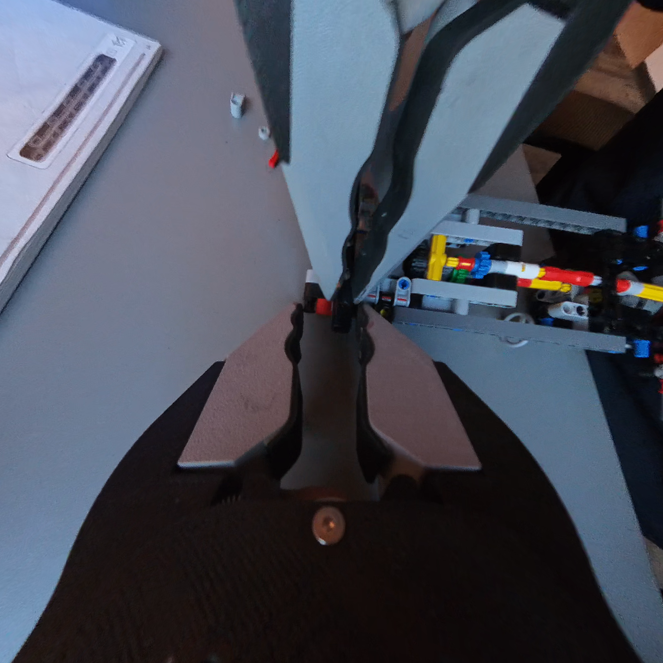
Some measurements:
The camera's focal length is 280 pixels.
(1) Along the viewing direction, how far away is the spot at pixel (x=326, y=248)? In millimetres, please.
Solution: 105
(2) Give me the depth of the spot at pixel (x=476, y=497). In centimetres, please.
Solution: 5.8
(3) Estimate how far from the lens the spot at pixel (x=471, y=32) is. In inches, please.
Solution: 2.6
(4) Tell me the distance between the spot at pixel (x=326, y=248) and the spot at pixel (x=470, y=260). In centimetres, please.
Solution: 8.4
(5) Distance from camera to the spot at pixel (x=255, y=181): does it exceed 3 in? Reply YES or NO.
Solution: YES
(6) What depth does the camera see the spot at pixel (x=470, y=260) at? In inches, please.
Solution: 5.7
